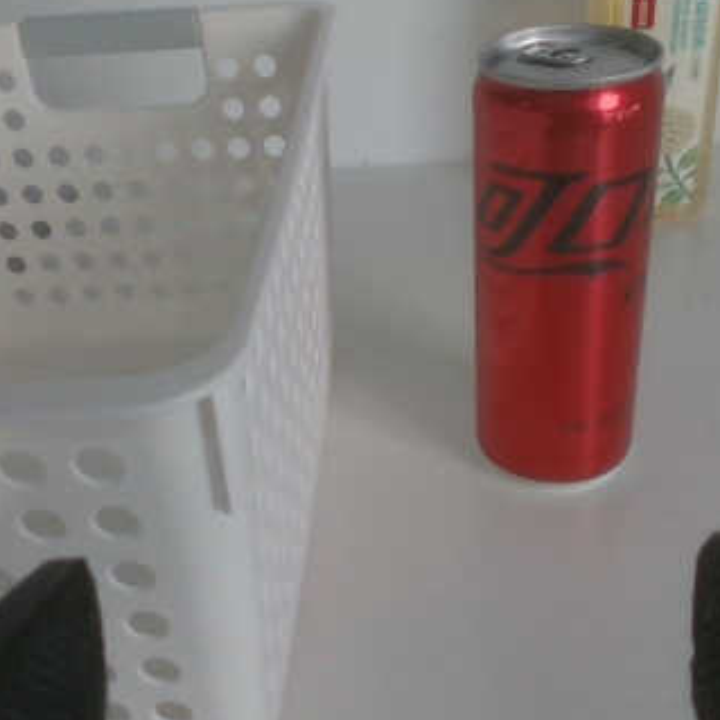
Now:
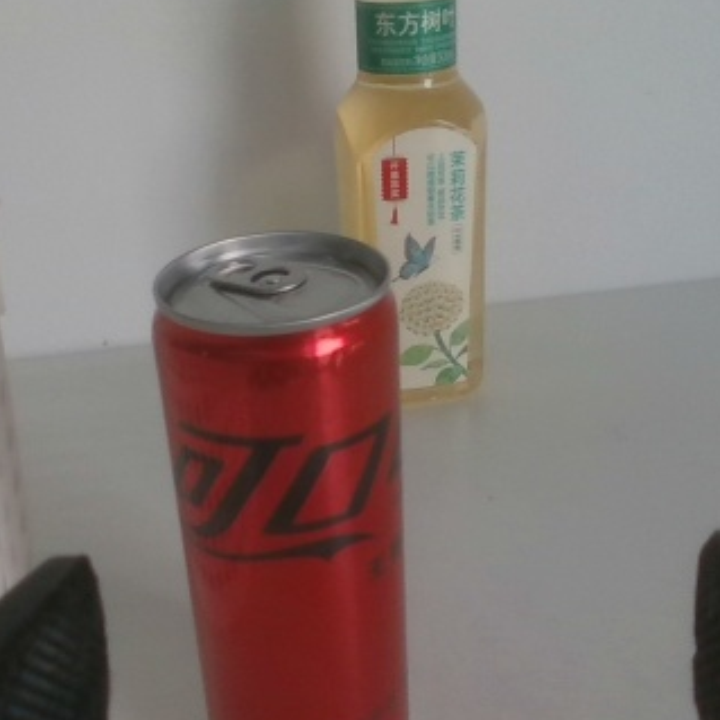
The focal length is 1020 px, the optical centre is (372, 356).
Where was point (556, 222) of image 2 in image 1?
out of view
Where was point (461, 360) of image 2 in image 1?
[687, 183]
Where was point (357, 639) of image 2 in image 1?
[602, 348]
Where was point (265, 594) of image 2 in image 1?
[538, 301]
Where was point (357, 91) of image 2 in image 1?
out of view
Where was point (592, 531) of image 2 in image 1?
out of view
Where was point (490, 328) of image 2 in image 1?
[715, 159]
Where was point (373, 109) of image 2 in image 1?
out of view
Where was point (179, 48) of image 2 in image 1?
out of view
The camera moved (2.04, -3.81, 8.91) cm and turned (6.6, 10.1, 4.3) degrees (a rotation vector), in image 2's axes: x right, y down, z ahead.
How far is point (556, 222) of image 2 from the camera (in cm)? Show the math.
In image 1: out of view, so can't triangulate
Estimated depth ≈ 55.1 cm
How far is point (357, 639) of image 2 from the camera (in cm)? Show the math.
In image 1: (602, 348)
Lens distortion: small
Corrected for the turn = (602, 348) rotated by (-6.6, -10.1, -4.3) degrees = (422, 455)
Shift in y = 455 - 639 = -184 px
Pixels from centre = 455 - 356 = 99 px
Depth = (focal length × move down - pixels from centre × move ahead) / shift = (1020 × (-3.81) - 99 × 8.91) / (-184) = (-3886.2 - 882.09) / (-184) = -4768.29 / (-184) = 25.9 cm
